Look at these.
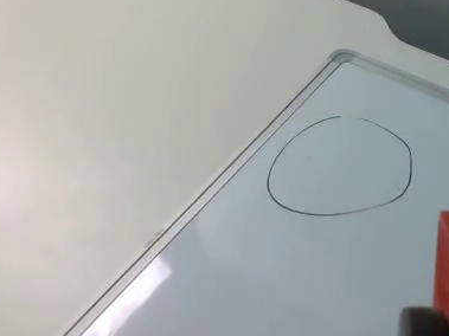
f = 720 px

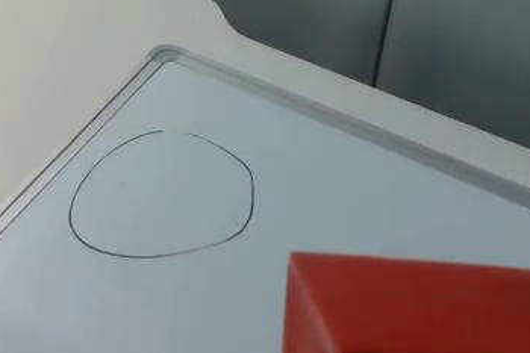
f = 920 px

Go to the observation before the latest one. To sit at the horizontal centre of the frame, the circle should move left.
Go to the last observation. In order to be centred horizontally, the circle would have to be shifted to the right.
